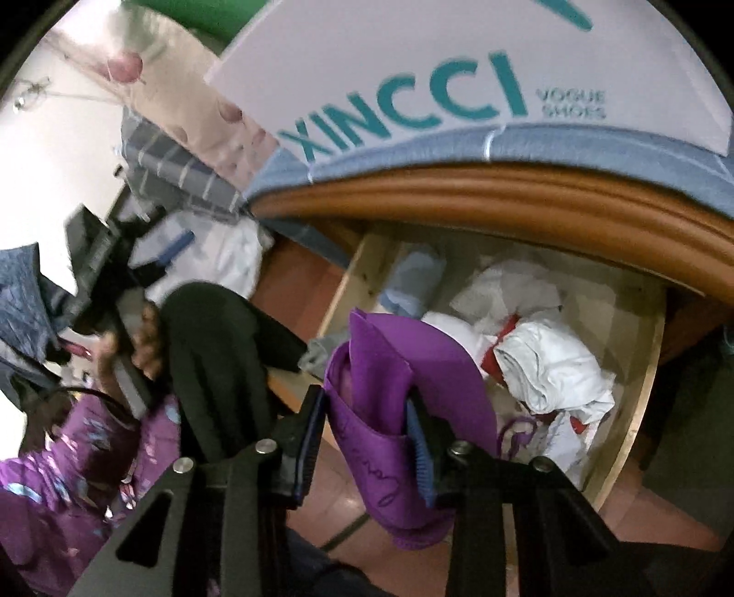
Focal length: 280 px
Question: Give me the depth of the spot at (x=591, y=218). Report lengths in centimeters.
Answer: About 7.9 cm.

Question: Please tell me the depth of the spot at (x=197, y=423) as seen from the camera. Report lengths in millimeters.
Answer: 231 mm or so.

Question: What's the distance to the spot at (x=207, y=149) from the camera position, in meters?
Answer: The camera is 0.558 m from the spot at (x=207, y=149).

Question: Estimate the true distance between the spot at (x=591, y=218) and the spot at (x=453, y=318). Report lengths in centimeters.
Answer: Around 21.6 cm.

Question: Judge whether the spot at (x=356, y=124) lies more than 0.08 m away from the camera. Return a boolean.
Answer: true

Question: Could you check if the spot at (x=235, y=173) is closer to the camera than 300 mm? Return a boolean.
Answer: false

